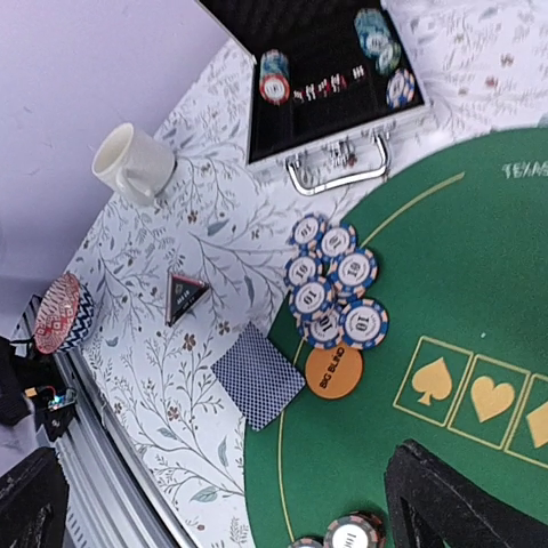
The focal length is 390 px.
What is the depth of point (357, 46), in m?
0.396
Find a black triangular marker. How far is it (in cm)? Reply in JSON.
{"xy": [185, 295], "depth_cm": 42.5}
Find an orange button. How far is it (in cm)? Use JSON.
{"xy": [333, 371], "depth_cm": 28.9}
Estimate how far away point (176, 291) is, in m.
0.437
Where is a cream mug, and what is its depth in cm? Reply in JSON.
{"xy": [134, 163], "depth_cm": 50.7}
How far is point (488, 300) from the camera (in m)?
0.236
